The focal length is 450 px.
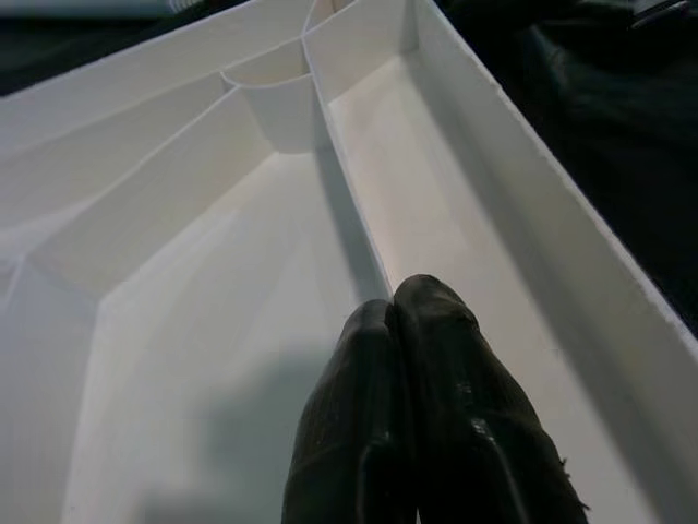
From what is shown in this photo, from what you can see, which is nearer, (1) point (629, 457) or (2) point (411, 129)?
(1) point (629, 457)

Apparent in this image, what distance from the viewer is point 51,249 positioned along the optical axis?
0.162 metres

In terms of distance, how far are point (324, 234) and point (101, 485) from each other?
10.8 centimetres

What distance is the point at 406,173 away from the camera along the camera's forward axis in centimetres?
16.7

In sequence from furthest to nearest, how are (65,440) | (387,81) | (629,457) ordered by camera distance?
(387,81), (65,440), (629,457)

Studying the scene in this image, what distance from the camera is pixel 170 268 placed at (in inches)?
6.98

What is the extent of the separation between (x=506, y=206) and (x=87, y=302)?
6.43 inches

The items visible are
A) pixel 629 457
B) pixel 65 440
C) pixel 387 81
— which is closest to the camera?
pixel 629 457

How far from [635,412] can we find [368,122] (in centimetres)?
14.1

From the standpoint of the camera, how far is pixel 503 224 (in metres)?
0.143

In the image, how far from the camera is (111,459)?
144 millimetres

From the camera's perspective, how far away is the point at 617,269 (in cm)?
10.1

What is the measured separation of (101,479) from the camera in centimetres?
13.9

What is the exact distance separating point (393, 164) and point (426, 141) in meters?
0.017

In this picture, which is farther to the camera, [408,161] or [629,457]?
[408,161]

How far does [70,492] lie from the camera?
136mm

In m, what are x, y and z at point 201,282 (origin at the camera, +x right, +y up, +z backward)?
(-0.059, -0.008, -0.170)

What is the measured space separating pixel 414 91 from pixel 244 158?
0.081 m

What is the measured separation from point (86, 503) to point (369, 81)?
19.5 cm

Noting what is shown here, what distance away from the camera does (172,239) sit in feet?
0.601

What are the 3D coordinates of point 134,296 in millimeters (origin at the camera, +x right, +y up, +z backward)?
(-88, -14, -175)

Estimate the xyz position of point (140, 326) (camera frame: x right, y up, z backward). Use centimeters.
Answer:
(-8.1, -2.5, -16.6)
